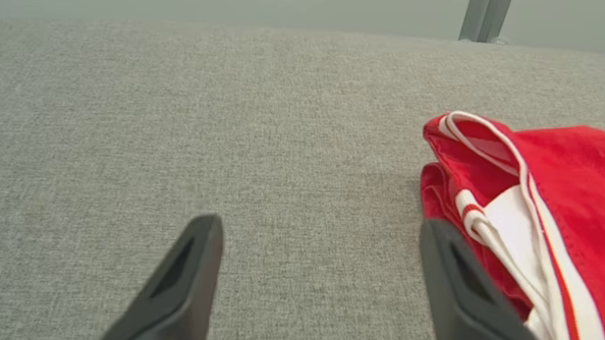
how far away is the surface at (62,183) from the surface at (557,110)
30.5 cm.
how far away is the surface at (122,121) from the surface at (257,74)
9.7 cm.
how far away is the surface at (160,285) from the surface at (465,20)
75.5 cm.
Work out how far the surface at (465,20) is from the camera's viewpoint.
74.7 cm.
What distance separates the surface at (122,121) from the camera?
28.7 cm.
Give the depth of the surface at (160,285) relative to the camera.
8.2 cm.
